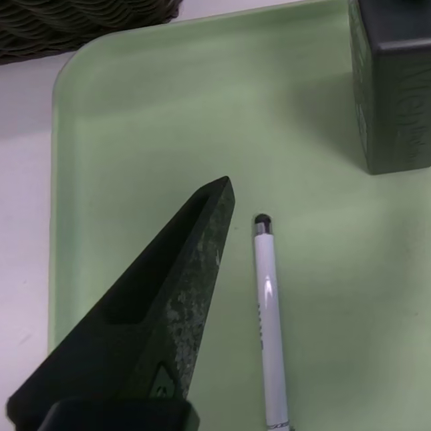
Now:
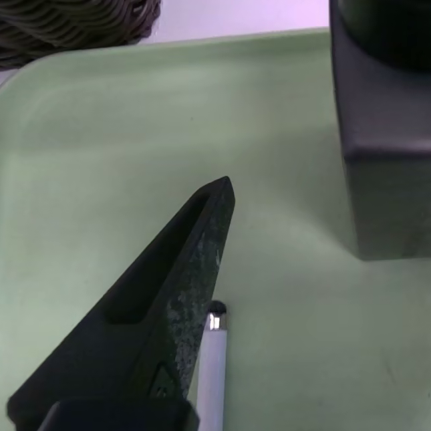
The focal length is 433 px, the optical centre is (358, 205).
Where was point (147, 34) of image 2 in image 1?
[176, 14]
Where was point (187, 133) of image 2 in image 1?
[221, 91]
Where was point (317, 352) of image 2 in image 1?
[345, 246]
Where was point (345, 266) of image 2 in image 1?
[360, 181]
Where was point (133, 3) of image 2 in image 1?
out of view
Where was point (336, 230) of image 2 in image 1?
[350, 155]
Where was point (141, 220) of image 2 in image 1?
[193, 161]
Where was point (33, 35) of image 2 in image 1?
[93, 18]
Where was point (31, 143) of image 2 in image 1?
[93, 109]
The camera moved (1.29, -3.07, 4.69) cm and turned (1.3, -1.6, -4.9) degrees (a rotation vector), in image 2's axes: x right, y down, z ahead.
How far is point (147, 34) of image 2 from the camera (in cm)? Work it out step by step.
In image 1: (176, 14)
Lens distortion: small
With the camera's turn undone = (176, 14) rotated by (-1.3, 1.6, 4.9) degrees = (208, 14)
Shift in x = 208 − 147 = 61 px
Pixels from centre = 208 − 358 = -150 px
Depth = (focal length × move right − pixels from centre × move ahead) / shift = (433 × 1.29 − (-150) × 4.69) / 61 = (558.57 − (-703.5)) / 61 = 1262.07 / 61 = 20.7 cm
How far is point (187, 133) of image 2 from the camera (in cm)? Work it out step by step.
In image 1: (221, 91)
Lens distortion: small
With the camera's turn undone = (221, 91) rotated by (-1.3, 1.6, 4.9) degrees = (245, 92)
Shift in x = 245 − 187 = 58 px
Pixels from centre = 245 − 358 = -113 px
Depth = (focal length × move right − pixels from centre × move ahead) / shift = (433 × 1.29 − (-113) × 4.69) / 58 = (558.57 − (-529.97)) / 58 = 1088.54 / 58 = 18.8 cm
